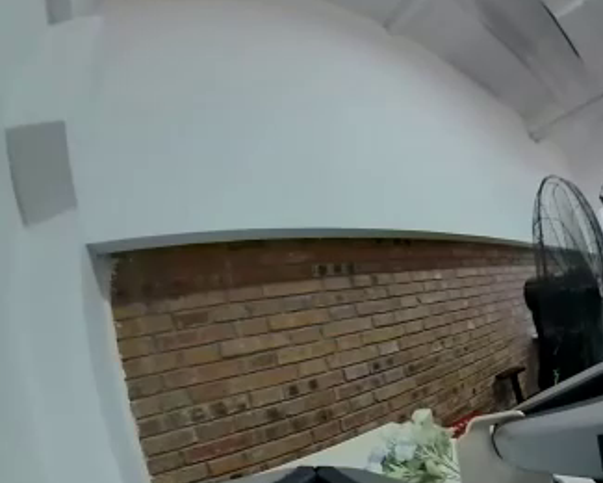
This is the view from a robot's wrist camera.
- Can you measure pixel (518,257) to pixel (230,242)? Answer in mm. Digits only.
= 2146
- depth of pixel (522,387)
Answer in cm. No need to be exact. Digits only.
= 140
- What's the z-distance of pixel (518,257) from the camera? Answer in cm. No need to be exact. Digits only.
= 190
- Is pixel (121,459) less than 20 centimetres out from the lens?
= No
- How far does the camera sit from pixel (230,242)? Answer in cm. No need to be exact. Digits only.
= 97
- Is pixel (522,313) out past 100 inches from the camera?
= No
